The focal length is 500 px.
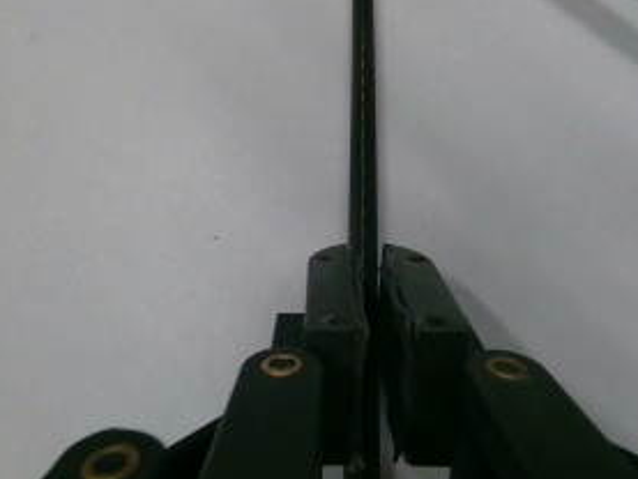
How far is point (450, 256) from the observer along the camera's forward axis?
0.113m

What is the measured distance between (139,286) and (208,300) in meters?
0.016

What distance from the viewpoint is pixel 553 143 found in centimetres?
12.0

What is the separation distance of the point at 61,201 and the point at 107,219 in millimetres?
13

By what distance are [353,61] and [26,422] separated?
11.4 centimetres

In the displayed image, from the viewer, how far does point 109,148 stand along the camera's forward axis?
125 millimetres

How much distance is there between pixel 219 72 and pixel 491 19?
0.072 meters

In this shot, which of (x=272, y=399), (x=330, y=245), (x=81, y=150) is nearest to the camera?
(x=272, y=399)

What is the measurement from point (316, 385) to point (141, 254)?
0.068 metres

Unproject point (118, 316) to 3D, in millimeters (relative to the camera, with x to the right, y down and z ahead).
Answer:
(-45, 17, 111)

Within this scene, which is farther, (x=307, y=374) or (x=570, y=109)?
(x=570, y=109)

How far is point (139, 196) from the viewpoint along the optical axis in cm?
12.0

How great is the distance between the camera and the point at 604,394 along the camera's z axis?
0.102m

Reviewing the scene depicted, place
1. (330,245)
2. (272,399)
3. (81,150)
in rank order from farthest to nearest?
1. (81,150)
2. (330,245)
3. (272,399)

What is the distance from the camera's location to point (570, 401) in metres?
0.061

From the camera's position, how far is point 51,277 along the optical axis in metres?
0.115

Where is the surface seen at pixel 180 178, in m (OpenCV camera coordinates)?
(-0.034, -0.015, 0.121)

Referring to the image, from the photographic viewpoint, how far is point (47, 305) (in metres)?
0.113

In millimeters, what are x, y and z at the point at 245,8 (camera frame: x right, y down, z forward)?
(-20, -63, 136)

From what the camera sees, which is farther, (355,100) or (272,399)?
(355,100)

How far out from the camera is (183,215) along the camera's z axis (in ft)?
0.388

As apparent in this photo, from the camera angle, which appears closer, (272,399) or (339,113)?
(272,399)

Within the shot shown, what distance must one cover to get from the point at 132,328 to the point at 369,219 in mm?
58
